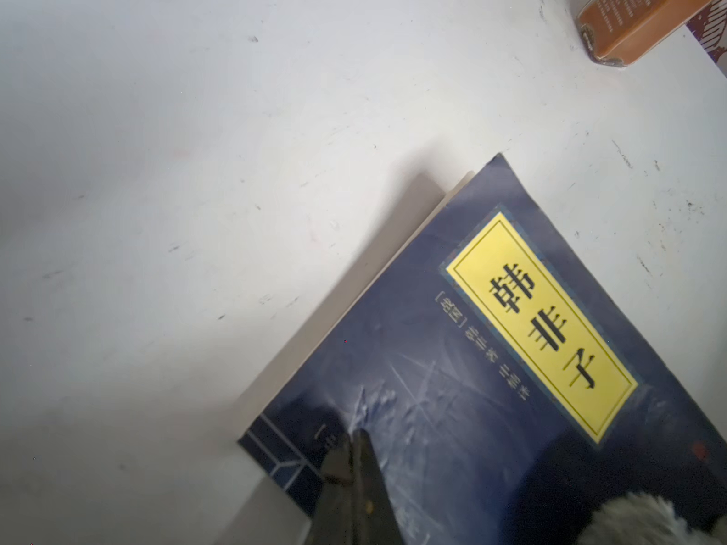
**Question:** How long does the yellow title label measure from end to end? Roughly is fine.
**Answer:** ~9 cm

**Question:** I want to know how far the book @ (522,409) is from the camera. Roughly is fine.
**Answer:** ~12 cm

